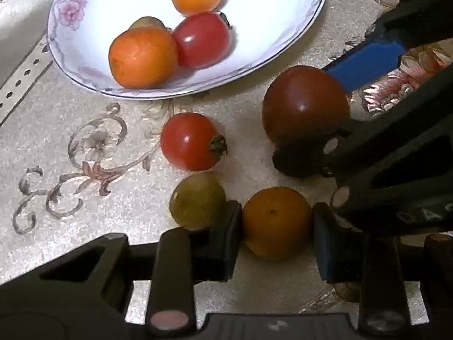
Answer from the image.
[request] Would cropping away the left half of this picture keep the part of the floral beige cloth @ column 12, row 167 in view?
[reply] no
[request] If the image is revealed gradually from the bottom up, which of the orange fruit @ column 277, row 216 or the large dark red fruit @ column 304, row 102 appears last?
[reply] the large dark red fruit
